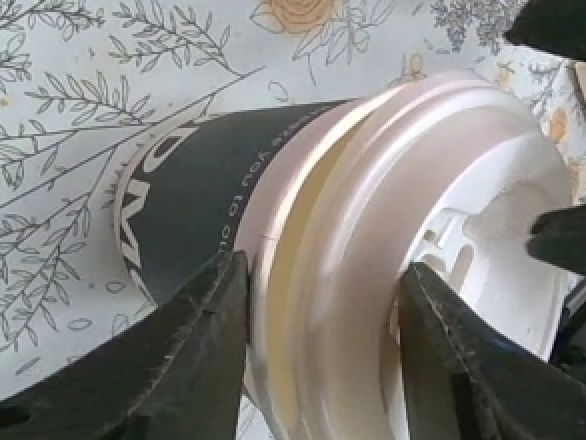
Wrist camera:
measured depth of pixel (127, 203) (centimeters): 22
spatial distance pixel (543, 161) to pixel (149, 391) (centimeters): 11
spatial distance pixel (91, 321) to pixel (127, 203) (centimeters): 4
